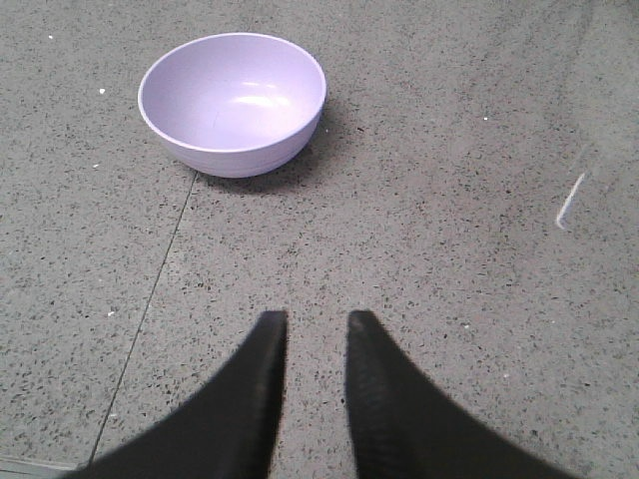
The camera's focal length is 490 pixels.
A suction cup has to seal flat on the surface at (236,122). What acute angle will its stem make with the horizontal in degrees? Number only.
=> 79
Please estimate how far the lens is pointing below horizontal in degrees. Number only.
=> 55
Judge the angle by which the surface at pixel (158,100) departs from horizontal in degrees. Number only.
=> 63
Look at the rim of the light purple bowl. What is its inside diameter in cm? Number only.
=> 12.6
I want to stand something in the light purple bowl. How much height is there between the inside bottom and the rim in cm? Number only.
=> 4.7
